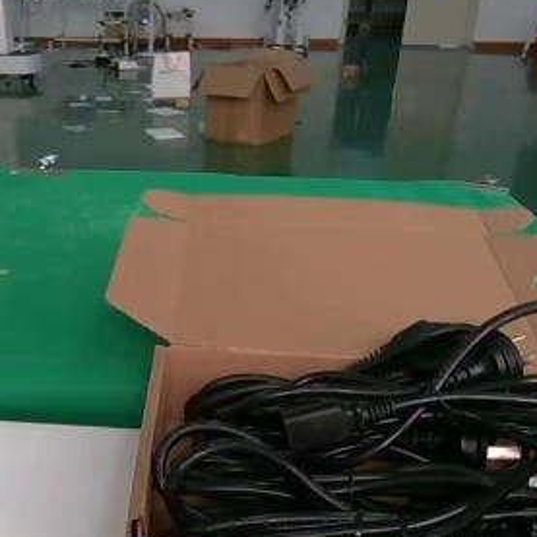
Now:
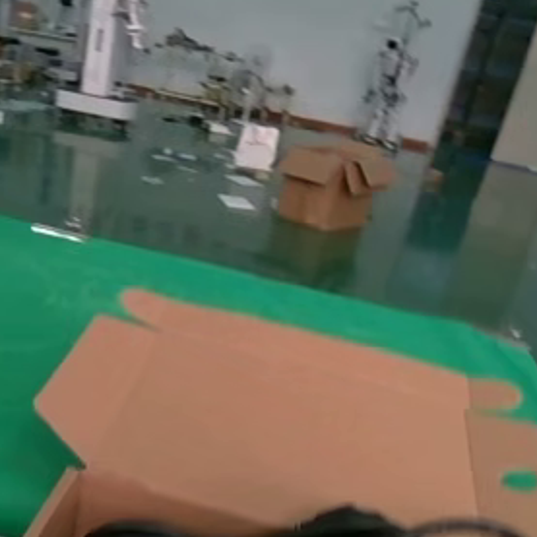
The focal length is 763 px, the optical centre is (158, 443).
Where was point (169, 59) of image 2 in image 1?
[62, 3]
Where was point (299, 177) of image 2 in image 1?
[222, 95]
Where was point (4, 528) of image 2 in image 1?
[105, 418]
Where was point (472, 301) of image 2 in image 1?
hidden
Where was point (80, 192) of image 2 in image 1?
[3, 156]
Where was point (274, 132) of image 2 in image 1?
[185, 56]
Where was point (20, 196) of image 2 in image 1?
out of view
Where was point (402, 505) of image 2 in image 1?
[456, 322]
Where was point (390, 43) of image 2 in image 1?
out of view
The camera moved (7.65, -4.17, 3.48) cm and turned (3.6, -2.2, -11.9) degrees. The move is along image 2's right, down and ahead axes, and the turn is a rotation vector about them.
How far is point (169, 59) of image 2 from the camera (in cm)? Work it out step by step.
Same point in image 1: (62, 3)
Lens distortion: too large to triangulate
Depth ≈ 622.6 cm
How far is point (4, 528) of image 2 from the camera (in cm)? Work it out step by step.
Same point in image 1: (105, 418)
Lens distortion: small
With the camera's turn undone = (105, 418) rotated by (-3.6, 2.2, 11.9) degrees = (136, 458)
Parallax in x = 136 − 4 = 132 px
Pixels from centre = 136 − 158 = -22 px
Depth = (focal length × move right − pixels from centre × move ahead) ÷ parallax = (763 × 7.65 − (-22) × 3.48) ÷ 132 = (5836.95 − (-76.56)) ÷ 132 = 5913.51 ÷ 132 = 44.8 cm
